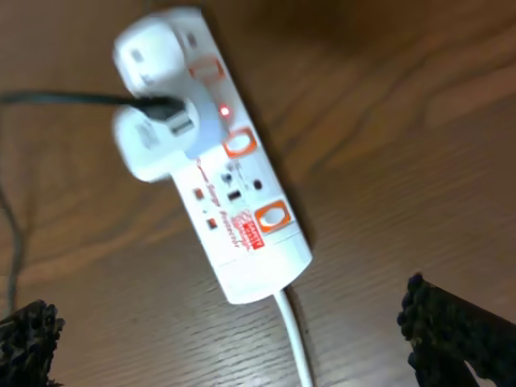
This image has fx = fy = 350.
From the wrist cam's point of view, where is the white adaptor seen at (145, 142) relative to the gripper's aim, horizontally and vertically in cm? Reply in plain English.
Move 4.3 cm left and 1.0 cm up.
Would the white adaptor seen at (145, 142) remain out ahead of the end effector after it moves 9.4 cm forward?
Yes.
find the forward offset of the strip seen at (229, 204) from the fingertips along the tool axis
(Unit: cm) Reply in plain English.
Approx. 14.1 cm.
